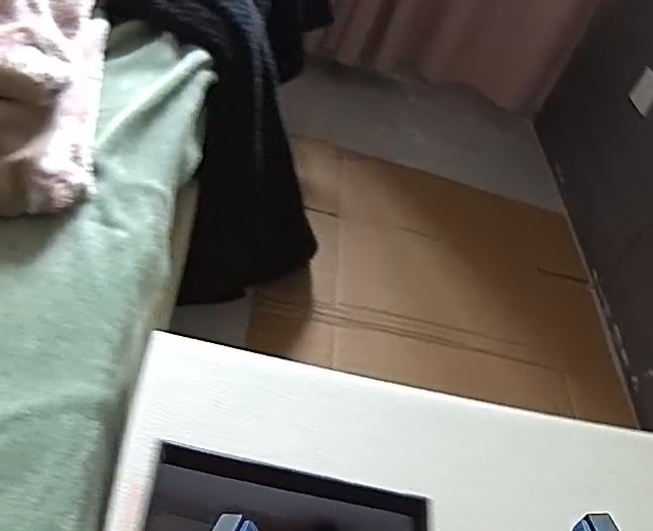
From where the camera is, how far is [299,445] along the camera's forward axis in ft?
0.938

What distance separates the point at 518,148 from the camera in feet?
5.125

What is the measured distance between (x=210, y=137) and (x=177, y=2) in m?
0.152

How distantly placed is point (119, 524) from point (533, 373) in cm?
88.0

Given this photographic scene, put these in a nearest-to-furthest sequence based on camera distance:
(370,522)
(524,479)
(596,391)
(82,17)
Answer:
(370,522), (524,479), (82,17), (596,391)

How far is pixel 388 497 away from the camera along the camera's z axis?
0.711ft

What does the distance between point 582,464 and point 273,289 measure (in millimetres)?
689

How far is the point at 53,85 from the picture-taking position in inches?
14.05

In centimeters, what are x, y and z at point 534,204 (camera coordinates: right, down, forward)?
(47.1, -14.8, 138.8)

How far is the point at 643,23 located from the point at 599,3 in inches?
7.31

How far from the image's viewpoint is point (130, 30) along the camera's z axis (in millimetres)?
522

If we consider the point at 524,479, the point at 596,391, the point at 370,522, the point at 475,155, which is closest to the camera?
the point at 370,522

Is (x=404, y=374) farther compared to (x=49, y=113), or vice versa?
(x=404, y=374)

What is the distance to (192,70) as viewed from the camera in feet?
1.718

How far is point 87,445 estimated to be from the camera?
0.266 meters

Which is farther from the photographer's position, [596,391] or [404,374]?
[596,391]

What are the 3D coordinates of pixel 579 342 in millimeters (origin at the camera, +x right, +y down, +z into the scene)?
(465, 136, 1089)

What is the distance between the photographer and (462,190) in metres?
1.334

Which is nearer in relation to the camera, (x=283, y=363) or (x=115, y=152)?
(x=283, y=363)

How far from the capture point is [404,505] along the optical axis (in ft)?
0.713

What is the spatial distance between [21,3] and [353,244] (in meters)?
0.795

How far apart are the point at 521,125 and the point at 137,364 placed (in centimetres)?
154.9

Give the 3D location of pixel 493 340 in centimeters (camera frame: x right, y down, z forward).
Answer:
(28.0, 12.4, 102.7)
